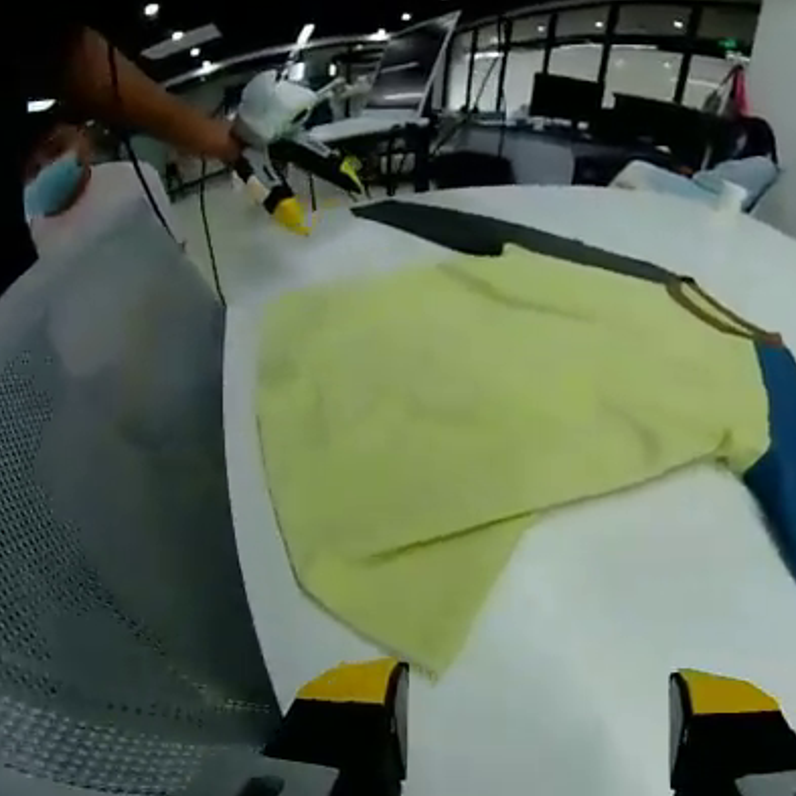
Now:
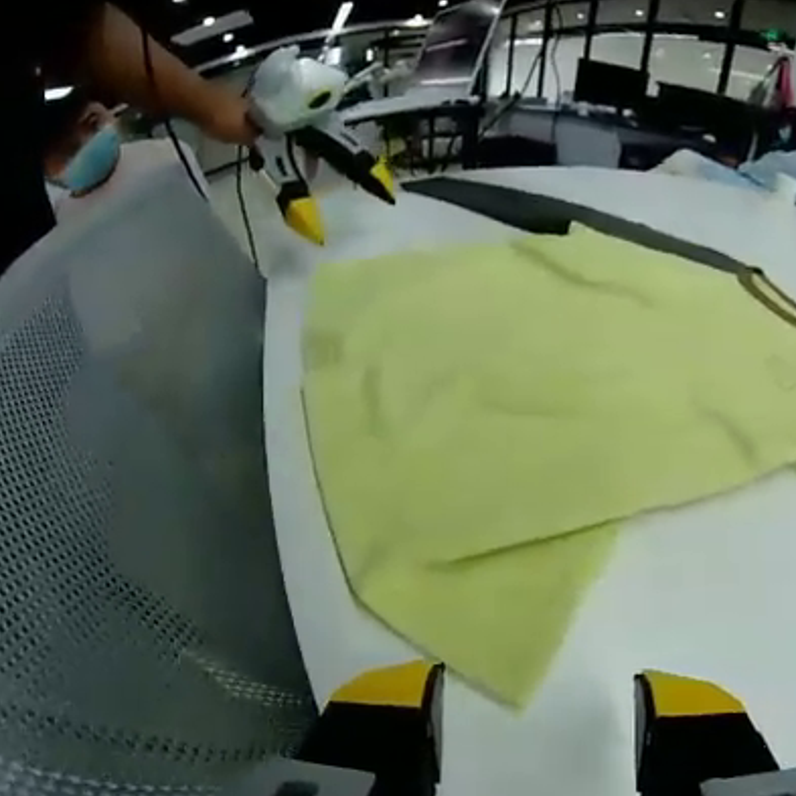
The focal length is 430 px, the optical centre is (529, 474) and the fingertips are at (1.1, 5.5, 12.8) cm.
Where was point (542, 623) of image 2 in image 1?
[460, 604]
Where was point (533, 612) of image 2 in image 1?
[453, 594]
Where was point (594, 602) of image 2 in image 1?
[508, 585]
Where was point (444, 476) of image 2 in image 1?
[378, 480]
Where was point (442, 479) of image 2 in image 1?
[376, 481]
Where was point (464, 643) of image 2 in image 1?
[394, 623]
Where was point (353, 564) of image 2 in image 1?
[299, 558]
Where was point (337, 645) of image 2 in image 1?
[288, 631]
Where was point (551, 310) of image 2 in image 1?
[478, 328]
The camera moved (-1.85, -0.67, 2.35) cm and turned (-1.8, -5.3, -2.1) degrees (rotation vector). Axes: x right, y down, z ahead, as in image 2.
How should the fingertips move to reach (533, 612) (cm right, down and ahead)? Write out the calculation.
Match in image 1: (453, 594)
Lens distortion: too large to triangulate
Estimated depth: about 14.7 cm
Right of the camera: about 0.1 cm
Down from the camera: about 4.9 cm
From the fingertips = (right, down, depth) - fingertips = (0.1, 4.9, 14.7) - (1.1, 5.5, 12.8) = (-1.0, -0.6, 1.9) cm
Between the fingers? no
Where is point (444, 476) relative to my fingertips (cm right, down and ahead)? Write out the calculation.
Match in image 1: (378, 480)
Lens distortion: too large to triangulate
Estimated depth: about 18.3 cm
Right of the camera = (x - centre x) * depth / focal length = (444 - 529) * 18.3 / 430 = -3.6 cm
Down from the camera = (y - centre y) * depth / focal length = (476 - 474) * 18.3 / 430 = 0.1 cm
From the fingertips = (right, down, depth) - fingertips = (-3.6, 0.1, 18.3) - (1.1, 5.5, 12.8) = (-4.7, -5.4, 5.5) cm
Between the fingers? no
